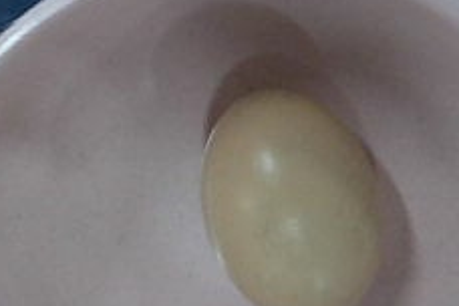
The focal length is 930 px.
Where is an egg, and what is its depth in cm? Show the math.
Pixel: (290, 218)
Endpoints: (204, 207), (373, 207)
Apparent size = 373 − 204 = 169 px
True size ≈ 3.9 cm
Depth = focal length × true size / apparent size = 930 × 3.9 / 169 = 21.5 cm
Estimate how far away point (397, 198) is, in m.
0.236
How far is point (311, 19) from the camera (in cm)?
22.0
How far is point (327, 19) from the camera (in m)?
0.217
